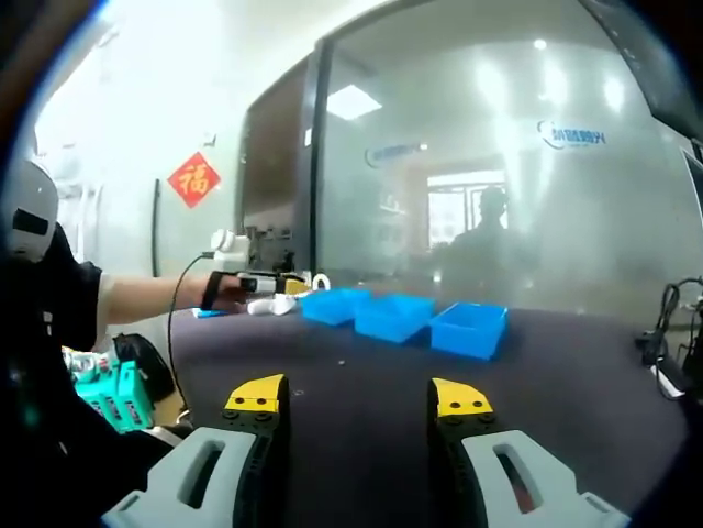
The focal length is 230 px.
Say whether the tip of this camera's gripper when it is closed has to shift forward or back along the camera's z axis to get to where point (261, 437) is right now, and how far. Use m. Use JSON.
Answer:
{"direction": "back", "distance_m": 0.068}

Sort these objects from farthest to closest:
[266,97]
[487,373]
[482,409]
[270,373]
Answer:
[266,97], [270,373], [487,373], [482,409]

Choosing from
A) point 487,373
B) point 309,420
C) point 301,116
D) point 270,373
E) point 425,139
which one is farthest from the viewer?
point 301,116

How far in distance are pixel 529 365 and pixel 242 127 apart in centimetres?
225.4

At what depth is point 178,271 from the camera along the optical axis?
132.3 cm

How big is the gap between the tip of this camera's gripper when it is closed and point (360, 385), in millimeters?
172

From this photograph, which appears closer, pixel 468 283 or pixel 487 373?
pixel 487 373

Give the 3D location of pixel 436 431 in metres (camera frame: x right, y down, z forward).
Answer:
(0.027, 0.059, 0.068)

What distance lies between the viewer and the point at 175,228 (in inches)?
50.16

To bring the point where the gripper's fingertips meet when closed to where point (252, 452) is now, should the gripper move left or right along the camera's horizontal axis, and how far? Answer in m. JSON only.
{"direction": "left", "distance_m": 0.046}

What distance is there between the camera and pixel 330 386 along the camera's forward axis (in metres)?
0.271

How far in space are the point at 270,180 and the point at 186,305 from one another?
1323 millimetres

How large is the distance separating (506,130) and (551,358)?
0.609 meters

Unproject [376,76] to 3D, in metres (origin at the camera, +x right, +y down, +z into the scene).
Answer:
(0.056, -0.830, 0.734)

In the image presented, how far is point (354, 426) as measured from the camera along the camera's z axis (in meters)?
0.197

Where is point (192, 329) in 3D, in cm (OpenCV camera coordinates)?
(-40.3, 13.7, 43.2)

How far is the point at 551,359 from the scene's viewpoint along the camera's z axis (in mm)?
255

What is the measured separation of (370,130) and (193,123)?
5.131ft

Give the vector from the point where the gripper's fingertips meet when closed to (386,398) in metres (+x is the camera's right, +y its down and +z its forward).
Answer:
(0.016, 0.094, 0.116)

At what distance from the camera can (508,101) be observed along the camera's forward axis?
18.09 inches

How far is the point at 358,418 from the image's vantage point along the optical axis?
0.210 m

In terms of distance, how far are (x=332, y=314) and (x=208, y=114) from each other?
1.981 meters

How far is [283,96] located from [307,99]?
1.578 ft

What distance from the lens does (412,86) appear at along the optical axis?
64.6 cm

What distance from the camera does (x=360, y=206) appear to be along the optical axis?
89.1 cm

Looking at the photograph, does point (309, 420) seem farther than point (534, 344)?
No

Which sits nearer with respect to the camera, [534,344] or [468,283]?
[534,344]
